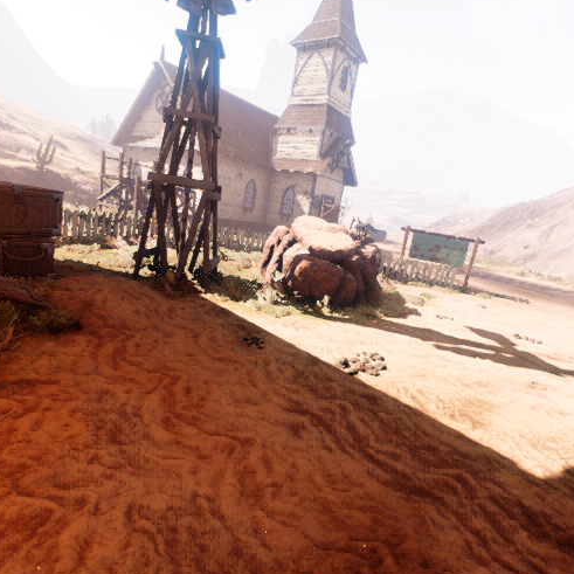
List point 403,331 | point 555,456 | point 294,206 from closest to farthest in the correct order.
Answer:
point 555,456 → point 403,331 → point 294,206

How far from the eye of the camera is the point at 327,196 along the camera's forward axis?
27.8m

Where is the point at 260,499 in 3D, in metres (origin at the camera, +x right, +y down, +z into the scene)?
(-0.20, 1.58, 2.72)

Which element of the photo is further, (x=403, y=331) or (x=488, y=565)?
(x=403, y=331)

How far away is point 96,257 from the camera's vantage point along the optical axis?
1114 cm

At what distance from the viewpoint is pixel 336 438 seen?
3661mm

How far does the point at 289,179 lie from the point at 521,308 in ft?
59.0

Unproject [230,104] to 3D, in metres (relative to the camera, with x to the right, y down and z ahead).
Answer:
(-4.24, -13.72, 28.75)

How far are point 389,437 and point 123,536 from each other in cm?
263

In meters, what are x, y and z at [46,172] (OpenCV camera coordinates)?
(-18.48, -8.75, 28.96)

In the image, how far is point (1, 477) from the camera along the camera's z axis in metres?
2.51

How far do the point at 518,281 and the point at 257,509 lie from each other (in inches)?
1199

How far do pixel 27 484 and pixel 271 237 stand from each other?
9.16 metres

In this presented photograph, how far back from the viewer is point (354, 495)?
9.49 ft

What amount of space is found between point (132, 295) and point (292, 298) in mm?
3594

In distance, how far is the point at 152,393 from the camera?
3884 mm

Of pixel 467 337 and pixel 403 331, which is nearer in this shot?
pixel 403 331

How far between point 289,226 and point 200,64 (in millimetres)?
19665

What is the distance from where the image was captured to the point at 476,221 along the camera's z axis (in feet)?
213

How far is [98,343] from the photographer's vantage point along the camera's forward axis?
490 centimetres

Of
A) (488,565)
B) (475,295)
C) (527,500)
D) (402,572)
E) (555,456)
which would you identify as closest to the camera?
(402,572)

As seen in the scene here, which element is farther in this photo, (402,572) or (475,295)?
(475,295)

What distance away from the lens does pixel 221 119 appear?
86.0 feet
